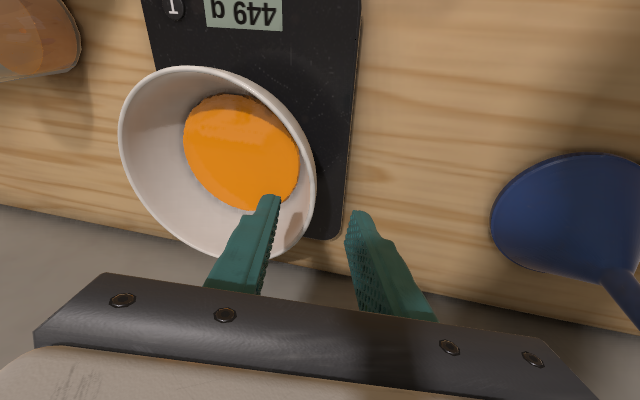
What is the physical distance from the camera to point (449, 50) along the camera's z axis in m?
0.22

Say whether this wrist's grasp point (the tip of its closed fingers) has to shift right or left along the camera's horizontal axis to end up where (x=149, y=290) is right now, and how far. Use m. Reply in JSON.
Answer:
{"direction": "left", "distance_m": 0.033}

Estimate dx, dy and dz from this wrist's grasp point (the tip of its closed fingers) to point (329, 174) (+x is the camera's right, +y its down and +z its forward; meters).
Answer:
(0.012, -0.035, 0.083)

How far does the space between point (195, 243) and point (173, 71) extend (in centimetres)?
13.7

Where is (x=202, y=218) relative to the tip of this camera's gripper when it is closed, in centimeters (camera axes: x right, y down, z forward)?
(-10.0, 0.4, 8.6)

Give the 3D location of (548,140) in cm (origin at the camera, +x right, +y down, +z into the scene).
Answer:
(17.2, -4.5, 23.0)

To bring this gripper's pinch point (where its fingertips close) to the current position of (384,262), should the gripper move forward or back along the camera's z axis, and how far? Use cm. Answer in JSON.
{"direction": "back", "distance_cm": 6.1}

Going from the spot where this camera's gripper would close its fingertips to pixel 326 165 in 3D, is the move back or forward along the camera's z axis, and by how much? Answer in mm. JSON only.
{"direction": "forward", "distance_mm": 80}

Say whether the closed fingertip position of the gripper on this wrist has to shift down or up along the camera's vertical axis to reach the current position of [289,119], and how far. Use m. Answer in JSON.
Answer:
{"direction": "up", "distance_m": 0.061}

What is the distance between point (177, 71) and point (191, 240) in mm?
136

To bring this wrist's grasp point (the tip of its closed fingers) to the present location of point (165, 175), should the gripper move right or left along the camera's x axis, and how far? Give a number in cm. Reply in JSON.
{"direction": "left", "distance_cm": 12.7}

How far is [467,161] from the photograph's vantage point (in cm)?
25.2

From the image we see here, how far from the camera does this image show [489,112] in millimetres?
230

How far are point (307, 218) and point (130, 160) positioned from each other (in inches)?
5.61

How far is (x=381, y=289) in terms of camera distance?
0.11m

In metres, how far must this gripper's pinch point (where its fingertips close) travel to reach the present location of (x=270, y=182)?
0.08

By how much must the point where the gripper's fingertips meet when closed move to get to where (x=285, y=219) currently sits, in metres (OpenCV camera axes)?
(-0.025, 0.004, 0.071)

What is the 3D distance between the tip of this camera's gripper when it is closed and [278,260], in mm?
192

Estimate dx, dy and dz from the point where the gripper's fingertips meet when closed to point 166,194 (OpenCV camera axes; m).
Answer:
(-0.126, -0.017, 0.074)

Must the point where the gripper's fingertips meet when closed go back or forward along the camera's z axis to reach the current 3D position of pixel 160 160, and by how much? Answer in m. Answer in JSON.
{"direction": "forward", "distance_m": 0.067}
